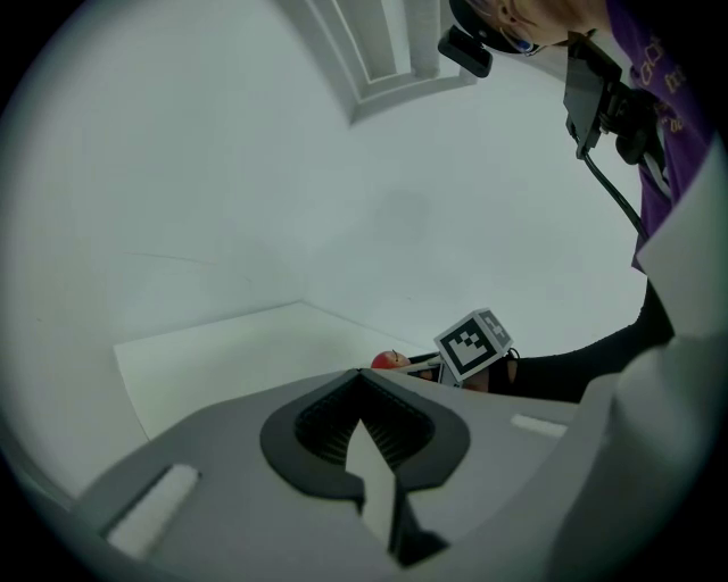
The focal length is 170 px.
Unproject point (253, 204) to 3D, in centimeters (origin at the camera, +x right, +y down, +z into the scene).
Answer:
(-27.5, -21.3, 35.4)

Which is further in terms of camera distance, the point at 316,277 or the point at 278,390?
the point at 316,277

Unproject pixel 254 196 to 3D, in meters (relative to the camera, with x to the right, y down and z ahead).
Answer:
(-0.270, -0.231, 0.346)

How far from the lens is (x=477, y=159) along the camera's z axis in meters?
0.49

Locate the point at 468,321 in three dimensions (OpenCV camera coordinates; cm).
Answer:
(12.4, 3.7, 18.6)

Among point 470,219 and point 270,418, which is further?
point 470,219

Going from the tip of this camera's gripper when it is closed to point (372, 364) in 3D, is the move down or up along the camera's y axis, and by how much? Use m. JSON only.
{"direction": "down", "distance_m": 0.083}

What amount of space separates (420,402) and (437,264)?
566mm

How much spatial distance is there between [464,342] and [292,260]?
0.58m

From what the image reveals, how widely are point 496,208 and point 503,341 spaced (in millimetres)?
573

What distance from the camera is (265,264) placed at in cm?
46.6

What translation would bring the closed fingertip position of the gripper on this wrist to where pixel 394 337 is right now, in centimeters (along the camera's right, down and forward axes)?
(10.2, 12.2, 51.4)

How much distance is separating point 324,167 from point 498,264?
727 mm

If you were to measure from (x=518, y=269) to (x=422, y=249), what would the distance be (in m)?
0.36

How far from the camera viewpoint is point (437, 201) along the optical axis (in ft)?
1.79

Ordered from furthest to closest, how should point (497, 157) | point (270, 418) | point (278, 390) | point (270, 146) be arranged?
1. point (497, 157)
2. point (270, 146)
3. point (278, 390)
4. point (270, 418)

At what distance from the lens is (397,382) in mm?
89

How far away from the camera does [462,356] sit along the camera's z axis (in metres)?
0.18

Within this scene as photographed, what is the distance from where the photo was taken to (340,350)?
0.43 meters

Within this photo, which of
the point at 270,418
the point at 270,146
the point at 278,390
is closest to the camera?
the point at 270,418

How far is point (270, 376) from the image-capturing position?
259mm

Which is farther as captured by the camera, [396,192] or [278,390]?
[396,192]

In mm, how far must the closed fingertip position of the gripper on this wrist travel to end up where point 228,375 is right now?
270

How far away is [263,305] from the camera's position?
0.51 m

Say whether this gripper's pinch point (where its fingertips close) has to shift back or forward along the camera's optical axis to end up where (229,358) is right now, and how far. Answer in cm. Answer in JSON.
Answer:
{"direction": "forward", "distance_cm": 14.5}

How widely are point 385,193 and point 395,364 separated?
57.9cm

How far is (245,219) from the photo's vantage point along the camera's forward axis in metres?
0.35
